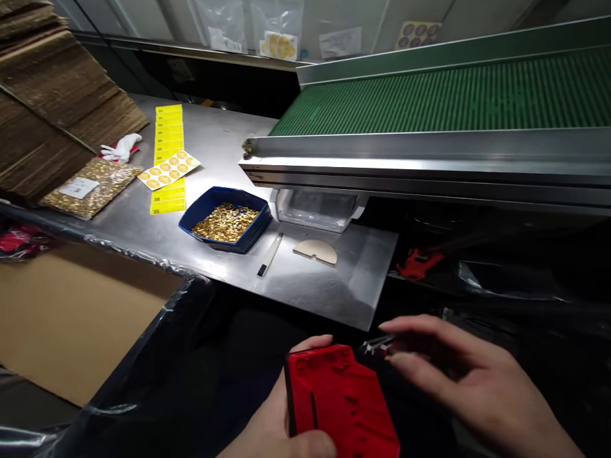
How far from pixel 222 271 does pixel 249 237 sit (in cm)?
12.8

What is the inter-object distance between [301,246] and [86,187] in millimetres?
588

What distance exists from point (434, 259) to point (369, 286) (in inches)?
9.39

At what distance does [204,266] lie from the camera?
18.52 inches

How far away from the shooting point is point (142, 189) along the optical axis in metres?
0.55

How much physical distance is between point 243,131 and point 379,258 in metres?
0.65

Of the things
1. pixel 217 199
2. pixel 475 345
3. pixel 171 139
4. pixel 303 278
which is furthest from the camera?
pixel 171 139

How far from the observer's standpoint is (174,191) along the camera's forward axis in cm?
54.7

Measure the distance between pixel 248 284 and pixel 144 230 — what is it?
0.32m

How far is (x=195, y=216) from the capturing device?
459mm

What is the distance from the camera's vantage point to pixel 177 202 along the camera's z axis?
0.53 meters

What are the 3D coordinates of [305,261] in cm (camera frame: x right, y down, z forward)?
(-0.3, 9.7, 47.2)

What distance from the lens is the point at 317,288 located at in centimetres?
45.1

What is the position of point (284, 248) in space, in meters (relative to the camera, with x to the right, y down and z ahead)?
(-0.050, 0.060, 0.487)

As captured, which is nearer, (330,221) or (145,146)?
(330,221)

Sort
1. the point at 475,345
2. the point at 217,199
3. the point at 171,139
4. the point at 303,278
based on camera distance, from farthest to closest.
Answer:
the point at 171,139 → the point at 217,199 → the point at 303,278 → the point at 475,345

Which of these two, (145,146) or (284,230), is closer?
(284,230)

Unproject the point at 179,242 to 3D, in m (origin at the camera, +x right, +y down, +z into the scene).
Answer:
(-0.308, 0.045, 0.489)

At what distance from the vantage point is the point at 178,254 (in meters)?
0.48

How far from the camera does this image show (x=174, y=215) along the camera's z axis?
50.6 centimetres

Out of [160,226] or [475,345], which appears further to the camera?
[160,226]

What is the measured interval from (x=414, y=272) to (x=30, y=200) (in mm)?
1010

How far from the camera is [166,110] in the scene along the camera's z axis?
2.347 ft
